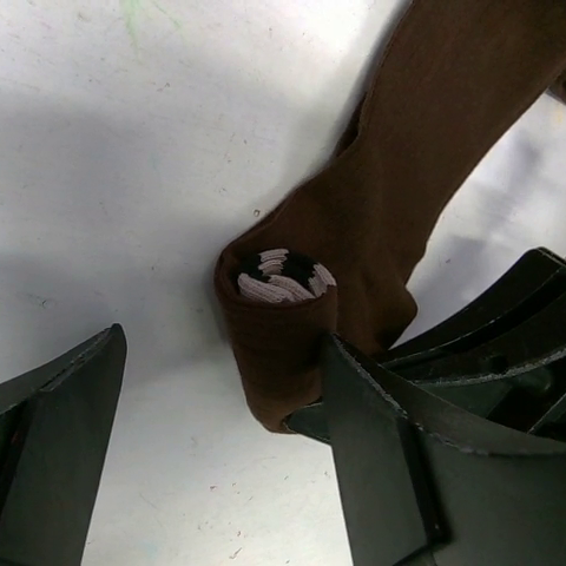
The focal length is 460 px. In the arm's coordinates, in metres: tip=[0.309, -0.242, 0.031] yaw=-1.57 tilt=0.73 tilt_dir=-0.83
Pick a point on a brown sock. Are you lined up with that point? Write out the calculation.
Brown sock: at (466, 64)
Spot straight below the gripper: (191, 315)
Error right in the picture ~ 0.117 m
Error up in the picture ~ 0.084 m
Picture right, in the arm's axes = (cos(yaw), sin(yaw)) = (cos(-1.57), sin(-1.57)) = (0.001, -1.000)
Picture up, in the arm's axes = (-sin(yaw), cos(yaw)) = (1.000, 0.001)
Move = error right * picture right + error up * picture up = 0.117 * (0.001, -1.000) + 0.084 * (1.000, 0.001) = (0.084, -0.117) m
Target = tip + move = (0.309, -0.242) + (0.084, -0.117) = (0.393, -0.359) m
Length of the move = sqrt(0.084**2 + (-0.117)**2) = 0.144 m
Lined up (within 0.02 m)? 0.144 >= 0.02, so no
